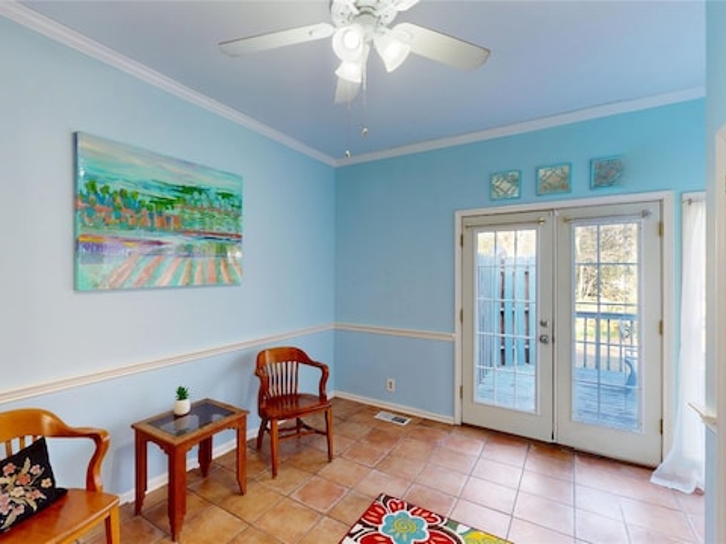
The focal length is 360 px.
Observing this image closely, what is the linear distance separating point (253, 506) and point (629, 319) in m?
2.93

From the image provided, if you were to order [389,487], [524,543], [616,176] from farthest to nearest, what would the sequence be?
[616,176] → [389,487] → [524,543]

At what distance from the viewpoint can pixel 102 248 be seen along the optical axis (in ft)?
6.29

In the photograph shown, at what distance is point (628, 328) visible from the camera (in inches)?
113

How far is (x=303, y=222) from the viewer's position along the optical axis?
11.7 feet

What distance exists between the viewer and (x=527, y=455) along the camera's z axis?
2.90 metres

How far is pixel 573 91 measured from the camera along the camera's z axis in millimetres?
2623

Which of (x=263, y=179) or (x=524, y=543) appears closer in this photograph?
(x=524, y=543)

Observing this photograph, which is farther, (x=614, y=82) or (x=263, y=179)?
(x=263, y=179)

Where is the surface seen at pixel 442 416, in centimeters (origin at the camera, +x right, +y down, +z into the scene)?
(72, 136, 349)

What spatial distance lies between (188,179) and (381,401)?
9.18 feet

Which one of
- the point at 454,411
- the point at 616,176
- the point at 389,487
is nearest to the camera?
the point at 389,487

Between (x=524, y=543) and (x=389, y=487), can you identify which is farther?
(x=389, y=487)

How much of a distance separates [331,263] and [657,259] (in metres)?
2.73

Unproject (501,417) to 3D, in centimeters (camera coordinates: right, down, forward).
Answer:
(118, 127, 328)

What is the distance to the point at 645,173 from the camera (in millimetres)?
2817

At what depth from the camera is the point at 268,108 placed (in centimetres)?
270

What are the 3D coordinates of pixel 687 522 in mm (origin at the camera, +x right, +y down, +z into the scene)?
(1798, 1404, 2205)

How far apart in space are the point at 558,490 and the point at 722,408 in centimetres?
128

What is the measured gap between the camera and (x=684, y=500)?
241 cm

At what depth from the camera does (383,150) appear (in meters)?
3.69

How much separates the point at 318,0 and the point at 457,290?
2.51 metres

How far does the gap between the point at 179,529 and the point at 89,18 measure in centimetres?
265
